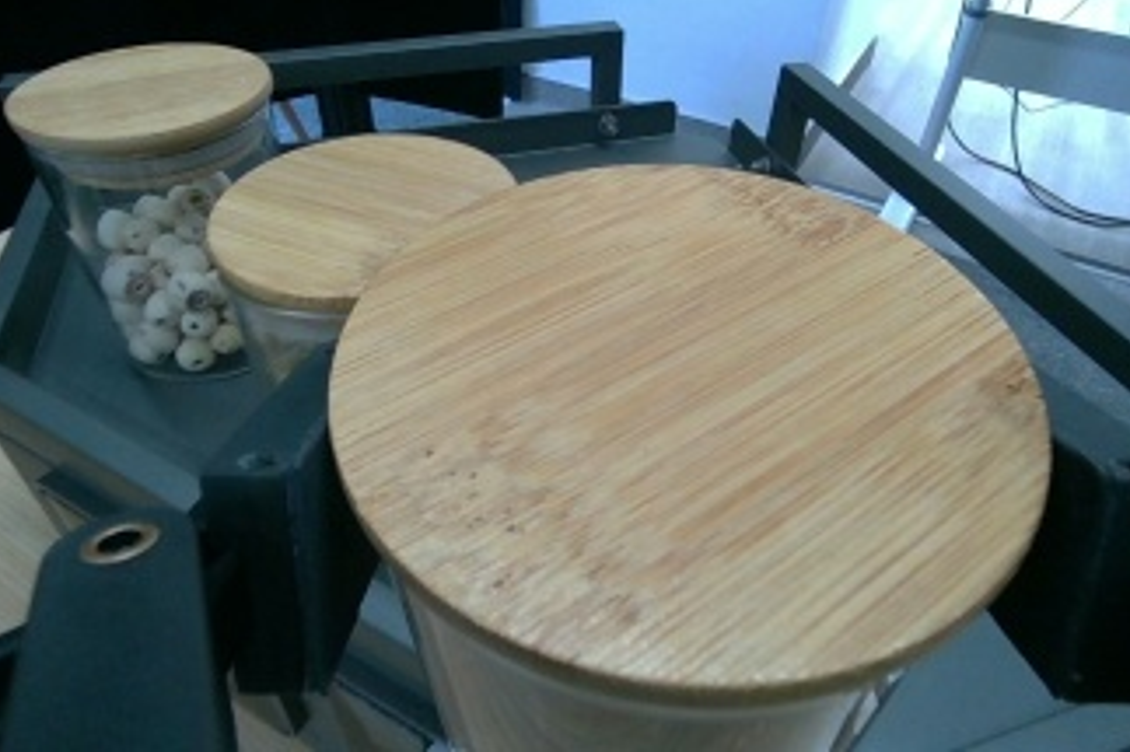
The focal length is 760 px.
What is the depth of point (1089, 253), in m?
1.572
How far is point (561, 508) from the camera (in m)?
0.064
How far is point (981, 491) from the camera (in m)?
0.066
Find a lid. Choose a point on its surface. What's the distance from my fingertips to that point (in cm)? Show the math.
Where the fingertips would meet: pixel (645, 375), depth ≈ 11.2 cm
Lid: pixel (687, 421), depth ≈ 7.1 cm
Forward = object depth − fingertip depth = 7.1 − 11.2 = -4.1 cm
Right of the fingertips ≈ 0.1 cm
Down from the fingertips ≈ 0.2 cm
Straight-line distance = √(forward² + right² + down²) = √((-4.1)² + 0.1² + 0.2²) = 4.1 cm
